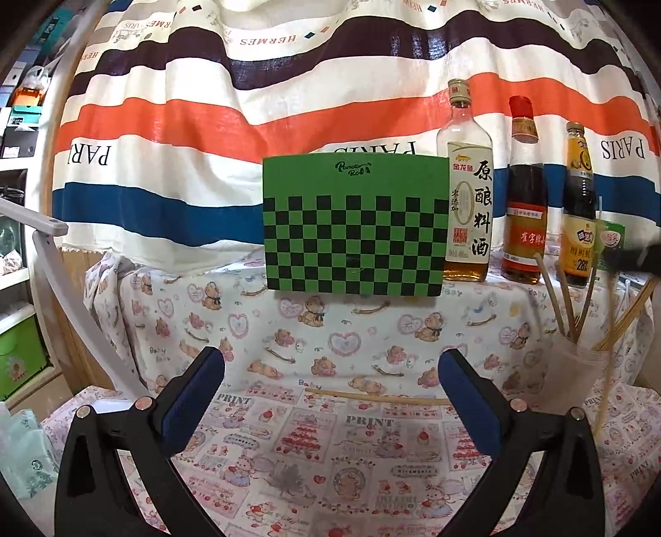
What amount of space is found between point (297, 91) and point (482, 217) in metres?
0.264

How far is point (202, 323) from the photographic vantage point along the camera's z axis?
30.5cm

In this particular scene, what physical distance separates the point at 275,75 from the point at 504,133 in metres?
0.316

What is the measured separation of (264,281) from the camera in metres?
0.280

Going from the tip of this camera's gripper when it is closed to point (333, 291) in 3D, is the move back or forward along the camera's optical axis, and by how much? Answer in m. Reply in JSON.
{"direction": "forward", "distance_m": 0.113}

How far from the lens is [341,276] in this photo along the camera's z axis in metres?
0.238

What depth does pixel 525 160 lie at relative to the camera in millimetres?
229

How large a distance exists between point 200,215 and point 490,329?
15.13 inches

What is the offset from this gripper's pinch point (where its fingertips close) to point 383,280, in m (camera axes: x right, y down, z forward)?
(0.051, -0.030, 0.102)

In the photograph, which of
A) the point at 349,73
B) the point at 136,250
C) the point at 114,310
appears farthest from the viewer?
the point at 114,310

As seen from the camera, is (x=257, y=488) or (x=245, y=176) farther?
(x=245, y=176)

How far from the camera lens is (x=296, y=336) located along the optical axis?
0.285 metres

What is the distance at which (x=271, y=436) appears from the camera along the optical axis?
223 mm

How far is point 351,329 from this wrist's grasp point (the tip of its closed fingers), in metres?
0.144

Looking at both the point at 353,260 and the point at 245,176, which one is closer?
the point at 353,260

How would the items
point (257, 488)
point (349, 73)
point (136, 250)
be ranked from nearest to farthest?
point (257, 488)
point (349, 73)
point (136, 250)

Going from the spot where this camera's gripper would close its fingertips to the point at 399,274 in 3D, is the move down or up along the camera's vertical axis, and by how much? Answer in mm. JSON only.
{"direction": "up", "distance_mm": 37}

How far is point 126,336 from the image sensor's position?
1.085ft

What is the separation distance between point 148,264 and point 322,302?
24.4 centimetres

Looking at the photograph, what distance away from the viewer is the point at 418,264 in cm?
22.3

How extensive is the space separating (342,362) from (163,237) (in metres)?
0.279

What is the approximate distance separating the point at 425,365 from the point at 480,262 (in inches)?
5.46

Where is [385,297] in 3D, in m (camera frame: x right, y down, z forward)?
(0.058, 0.022, 0.256)

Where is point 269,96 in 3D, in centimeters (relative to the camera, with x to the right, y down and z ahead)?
(-7.7, -23.1, 25.9)

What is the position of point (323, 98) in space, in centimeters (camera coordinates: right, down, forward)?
(-0.7, -21.1, 24.9)

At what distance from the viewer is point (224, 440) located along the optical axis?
0.211m
